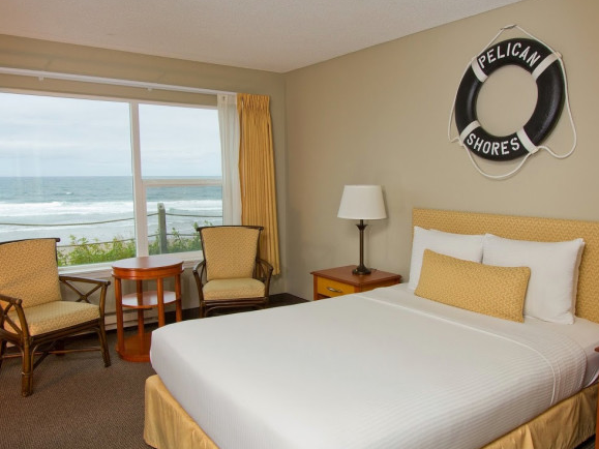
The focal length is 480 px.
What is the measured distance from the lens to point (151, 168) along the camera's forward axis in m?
4.72

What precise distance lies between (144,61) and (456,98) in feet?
9.23

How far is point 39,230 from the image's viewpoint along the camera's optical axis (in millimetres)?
4335

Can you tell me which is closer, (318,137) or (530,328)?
(530,328)

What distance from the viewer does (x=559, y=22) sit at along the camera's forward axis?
9.13ft

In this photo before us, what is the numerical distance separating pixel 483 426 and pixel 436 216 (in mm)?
1998

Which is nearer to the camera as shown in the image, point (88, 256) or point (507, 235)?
point (507, 235)

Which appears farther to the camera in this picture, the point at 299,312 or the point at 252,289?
the point at 252,289

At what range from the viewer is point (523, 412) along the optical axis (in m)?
1.95

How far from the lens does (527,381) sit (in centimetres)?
196

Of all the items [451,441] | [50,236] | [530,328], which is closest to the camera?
[451,441]

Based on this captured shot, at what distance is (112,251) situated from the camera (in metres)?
4.63

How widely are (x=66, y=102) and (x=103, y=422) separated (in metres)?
2.78

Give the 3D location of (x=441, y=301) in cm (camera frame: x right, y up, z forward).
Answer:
(89, -48, 295)

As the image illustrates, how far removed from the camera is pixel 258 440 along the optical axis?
1.65 metres

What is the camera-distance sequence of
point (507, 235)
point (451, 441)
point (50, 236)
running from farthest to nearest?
point (50, 236) > point (507, 235) > point (451, 441)

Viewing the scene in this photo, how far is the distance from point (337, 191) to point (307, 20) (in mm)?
1696

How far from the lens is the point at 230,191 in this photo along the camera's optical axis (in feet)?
16.3

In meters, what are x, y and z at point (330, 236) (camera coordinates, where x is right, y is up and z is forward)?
(0.32, -0.12, 4.79)

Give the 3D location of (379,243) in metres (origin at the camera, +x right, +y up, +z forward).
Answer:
(0.71, -0.17, 4.25)

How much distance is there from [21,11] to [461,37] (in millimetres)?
3015

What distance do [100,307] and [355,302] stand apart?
194 centimetres

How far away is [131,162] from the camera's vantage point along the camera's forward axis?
464cm
